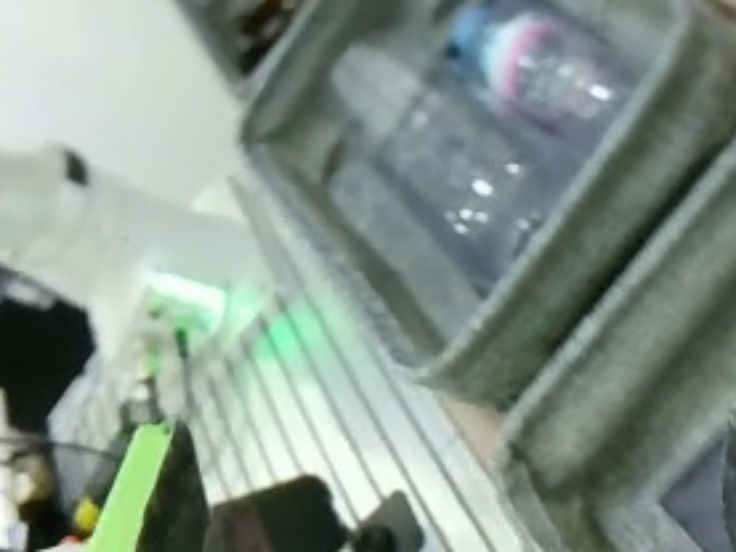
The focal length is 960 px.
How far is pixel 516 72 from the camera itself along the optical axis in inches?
20.23

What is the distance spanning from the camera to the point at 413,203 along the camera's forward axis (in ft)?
1.965

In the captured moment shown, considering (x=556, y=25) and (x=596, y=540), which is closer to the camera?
(x=596, y=540)

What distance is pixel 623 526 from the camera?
0.412 metres

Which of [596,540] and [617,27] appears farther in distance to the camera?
[617,27]

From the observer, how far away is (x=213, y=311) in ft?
3.248

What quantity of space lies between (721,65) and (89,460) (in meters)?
0.850

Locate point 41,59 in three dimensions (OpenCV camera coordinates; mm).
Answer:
(-531, -337, 1473)

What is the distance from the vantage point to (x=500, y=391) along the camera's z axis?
17.96 inches

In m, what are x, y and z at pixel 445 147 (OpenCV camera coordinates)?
(0.047, -0.079, 0.590)

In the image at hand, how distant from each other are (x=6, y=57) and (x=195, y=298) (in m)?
0.727

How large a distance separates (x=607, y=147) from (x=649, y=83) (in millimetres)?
32

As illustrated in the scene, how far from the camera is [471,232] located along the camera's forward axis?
1.776 ft

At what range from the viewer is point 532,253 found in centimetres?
41.2

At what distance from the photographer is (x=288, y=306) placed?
3.083 feet

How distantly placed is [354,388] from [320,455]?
6.5 cm

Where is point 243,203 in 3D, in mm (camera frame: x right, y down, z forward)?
(-141, -81, 1081)

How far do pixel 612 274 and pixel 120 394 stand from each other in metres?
0.724

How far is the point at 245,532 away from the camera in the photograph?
0.685 meters

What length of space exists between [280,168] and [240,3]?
1.174 ft
